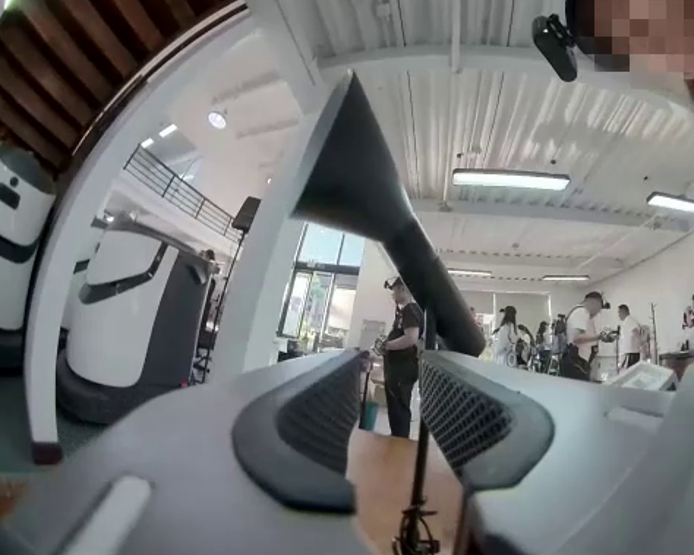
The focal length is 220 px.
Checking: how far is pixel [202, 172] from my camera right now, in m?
6.10 meters
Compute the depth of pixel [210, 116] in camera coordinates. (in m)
4.38 meters
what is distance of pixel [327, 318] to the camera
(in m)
6.56 meters
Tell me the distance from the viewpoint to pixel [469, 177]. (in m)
1.70 meters
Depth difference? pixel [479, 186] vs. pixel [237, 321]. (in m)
1.10 meters
